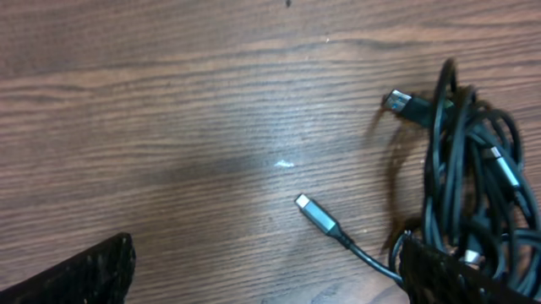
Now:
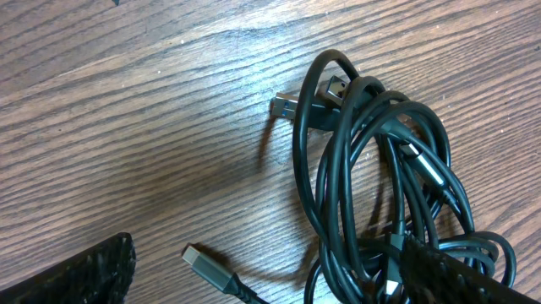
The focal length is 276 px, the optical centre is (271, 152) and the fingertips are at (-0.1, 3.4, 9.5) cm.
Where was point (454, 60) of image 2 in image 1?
[529, 96]
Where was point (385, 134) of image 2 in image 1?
[471, 138]
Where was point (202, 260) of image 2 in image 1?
[312, 207]
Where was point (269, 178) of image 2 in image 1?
[372, 155]
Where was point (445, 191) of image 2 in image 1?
[518, 192]
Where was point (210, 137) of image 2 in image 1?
[333, 113]
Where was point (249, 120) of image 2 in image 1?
[365, 107]
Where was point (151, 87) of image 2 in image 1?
[299, 67]
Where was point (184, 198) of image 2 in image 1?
[305, 154]
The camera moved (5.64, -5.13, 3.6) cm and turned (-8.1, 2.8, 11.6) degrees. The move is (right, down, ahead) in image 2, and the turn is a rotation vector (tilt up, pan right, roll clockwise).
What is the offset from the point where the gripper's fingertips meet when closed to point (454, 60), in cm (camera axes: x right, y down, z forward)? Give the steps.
Same point in image 1: (529, 96)
Lens distortion: small
With the camera's turn undone = (529, 96) rotated by (8.1, -2.8, -11.6) degrees = (497, 7)
Parallax in y = 7 - 60 = -53 px
Pixels from centre = 7 - 152 = -145 px
Depth = (focal length · move down - pixels from centre · move ahead) / parallax = (276 · (-5.13) - (-145) · 3.6) / (-53) = (-1415.88 - (-522)) / (-53) = -893.88 / (-53) = 16.9 cm
Right of the camera ≈ 11.4 cm
Down from the camera ≈ -5.7 cm
Offset = (right, down, depth) - fingertips = (11.4, -5.7, 16.9) - (-0.1, 3.4, 9.5) = (11.5, -9.1, 7.4) cm
Between the fingers? no
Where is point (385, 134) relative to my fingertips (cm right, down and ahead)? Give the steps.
Same point in image 1: (471, 138)
Lens distortion: small
With the camera's turn undone = (471, 138) rotated by (8.1, -2.8, -11.6) degrees = (446, 61)
Parallax in y = 61 - 134 = -73 px
Pixels from centre = 61 - 152 = -91 px
Depth = (focal length · move down - pixels from centre · move ahead) / parallax = (276 · (-5.13) - (-91) · 3.6) / (-73) = (-1415.88 - (-327.6)) / (-73) = -1088.28 / (-73) = 14.9 cm
Right of the camera = (x - centre x) · depth / focal length = (385 - 271) · 14.9 / 276 = 6.2 cm
Down from the camera = (y - centre y) · depth / focal length = (134 - 152) · 14.9 / 276 = -1.0 cm
Offset = (right, down, depth) - fingertips = (6.2, -1.0, 14.9) - (-0.1, 3.4, 9.5) = (6.3, -4.4, 5.4) cm
Between the fingers? no
